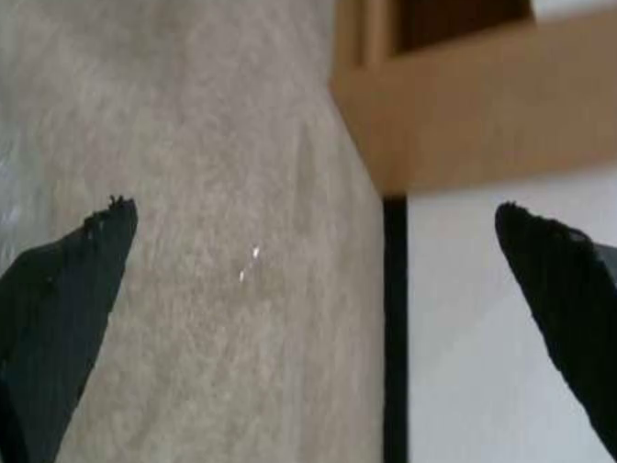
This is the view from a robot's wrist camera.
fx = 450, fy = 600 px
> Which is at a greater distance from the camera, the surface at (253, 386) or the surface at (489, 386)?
the surface at (489, 386)
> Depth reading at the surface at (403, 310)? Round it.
33 in
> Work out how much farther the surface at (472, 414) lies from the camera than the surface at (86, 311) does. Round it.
26 in
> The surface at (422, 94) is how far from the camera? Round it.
27 in
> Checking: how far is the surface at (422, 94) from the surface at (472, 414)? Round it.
16 in
